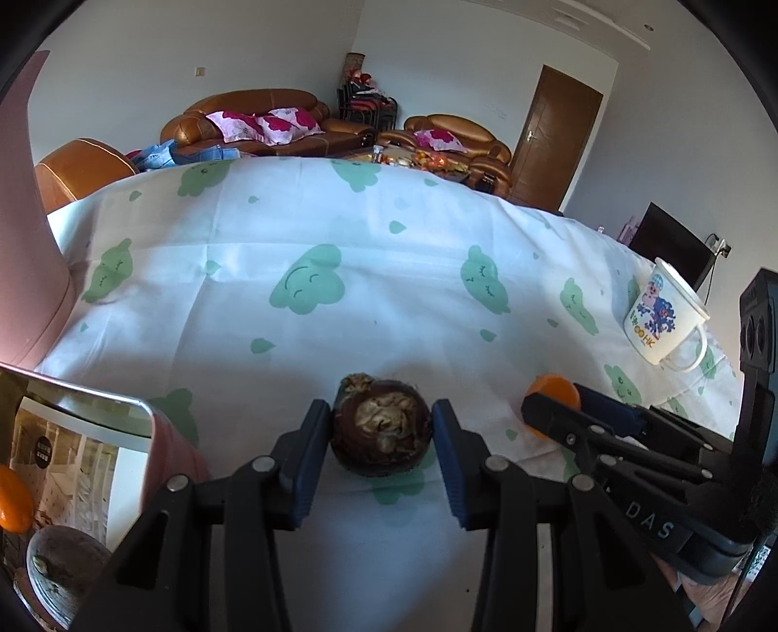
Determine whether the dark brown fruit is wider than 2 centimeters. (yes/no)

Yes

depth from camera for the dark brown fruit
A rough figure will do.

10 centimeters

